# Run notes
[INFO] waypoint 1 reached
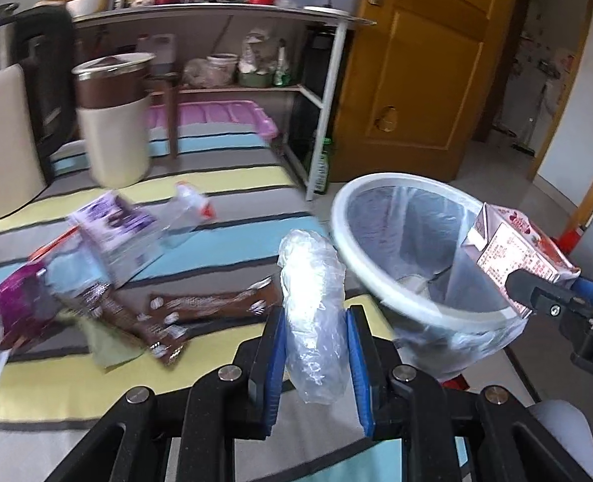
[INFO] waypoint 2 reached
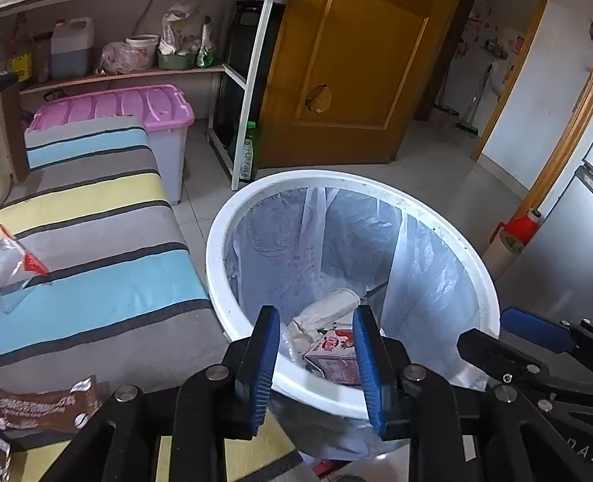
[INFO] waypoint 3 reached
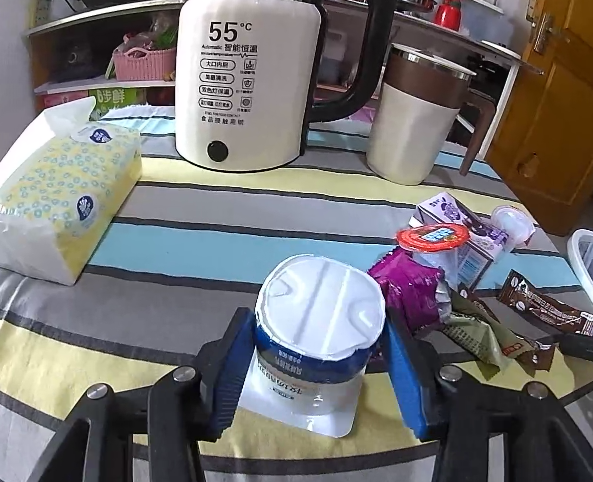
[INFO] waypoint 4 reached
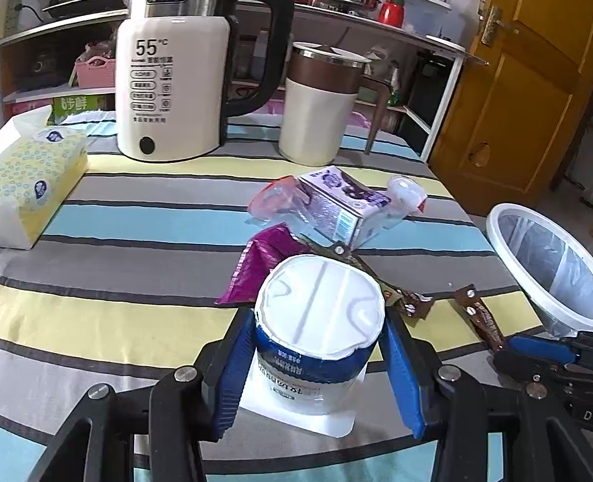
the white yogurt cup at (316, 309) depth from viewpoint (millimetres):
104
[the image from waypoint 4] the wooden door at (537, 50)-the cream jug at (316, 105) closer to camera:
cream jug
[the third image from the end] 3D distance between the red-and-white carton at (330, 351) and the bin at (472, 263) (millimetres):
162
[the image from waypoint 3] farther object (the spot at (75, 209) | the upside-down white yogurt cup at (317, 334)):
spot at (75, 209)
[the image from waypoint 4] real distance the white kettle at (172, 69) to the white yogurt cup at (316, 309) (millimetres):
273
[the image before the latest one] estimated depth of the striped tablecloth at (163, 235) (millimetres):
204
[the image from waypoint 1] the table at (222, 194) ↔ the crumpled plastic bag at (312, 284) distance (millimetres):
214
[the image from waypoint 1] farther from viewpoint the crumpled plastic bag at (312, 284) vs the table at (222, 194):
table
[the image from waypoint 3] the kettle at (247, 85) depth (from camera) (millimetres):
225
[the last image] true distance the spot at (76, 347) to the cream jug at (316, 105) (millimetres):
302
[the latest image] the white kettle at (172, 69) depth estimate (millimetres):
250
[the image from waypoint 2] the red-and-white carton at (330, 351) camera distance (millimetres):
290
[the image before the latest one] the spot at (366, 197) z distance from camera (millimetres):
273
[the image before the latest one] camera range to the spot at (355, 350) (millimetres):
92
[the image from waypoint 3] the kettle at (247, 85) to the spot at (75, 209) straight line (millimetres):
161
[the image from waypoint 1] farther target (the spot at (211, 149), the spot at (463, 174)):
spot at (463, 174)
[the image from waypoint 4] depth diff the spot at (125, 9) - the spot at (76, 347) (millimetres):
477
